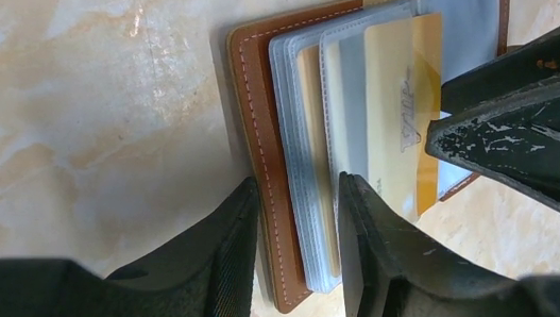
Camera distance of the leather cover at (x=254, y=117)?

13.8cm

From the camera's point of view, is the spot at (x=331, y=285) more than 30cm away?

no

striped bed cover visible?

no

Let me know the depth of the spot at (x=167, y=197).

13.7cm

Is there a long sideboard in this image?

no

